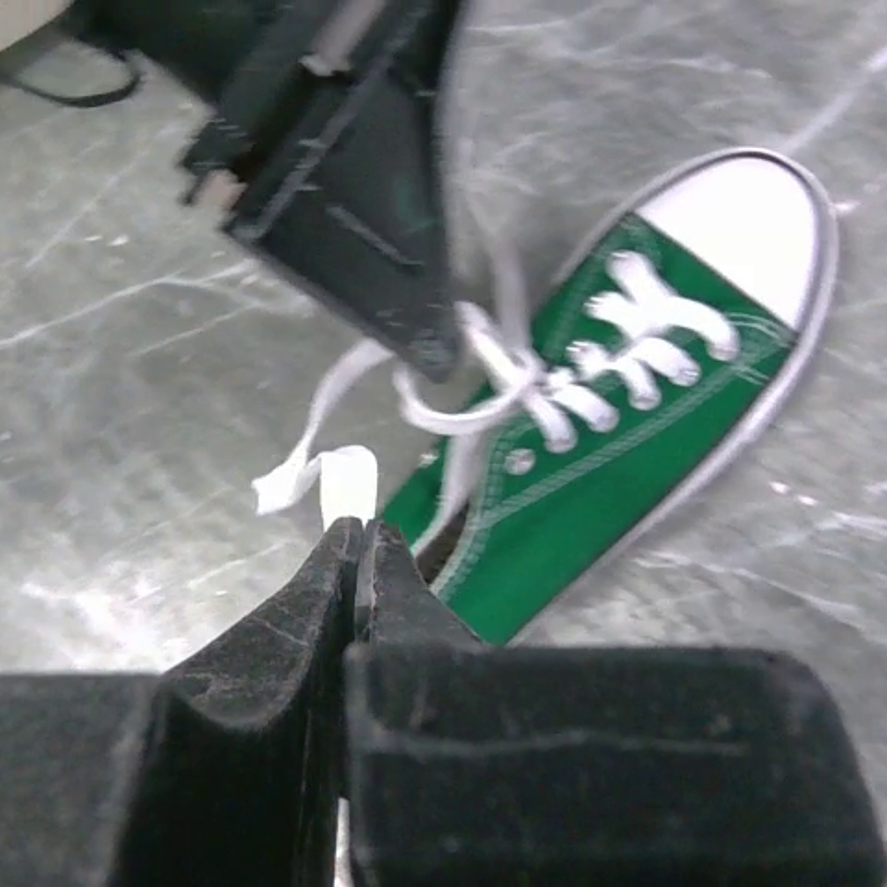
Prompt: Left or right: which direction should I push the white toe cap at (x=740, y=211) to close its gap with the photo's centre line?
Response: left

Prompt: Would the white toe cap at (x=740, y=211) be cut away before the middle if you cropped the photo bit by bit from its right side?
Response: yes

